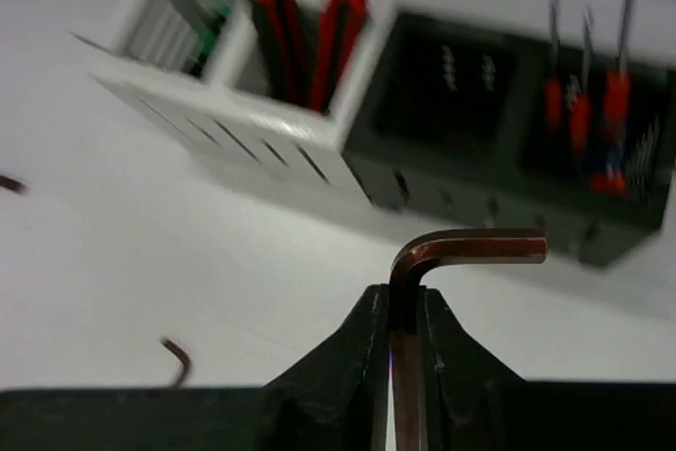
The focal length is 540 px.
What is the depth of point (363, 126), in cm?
36.5
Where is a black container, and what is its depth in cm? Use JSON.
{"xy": [439, 151], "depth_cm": 35.5}
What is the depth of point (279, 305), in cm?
45.9
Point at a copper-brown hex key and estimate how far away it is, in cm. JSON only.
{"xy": [493, 245], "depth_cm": 13.1}
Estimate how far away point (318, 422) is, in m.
0.05
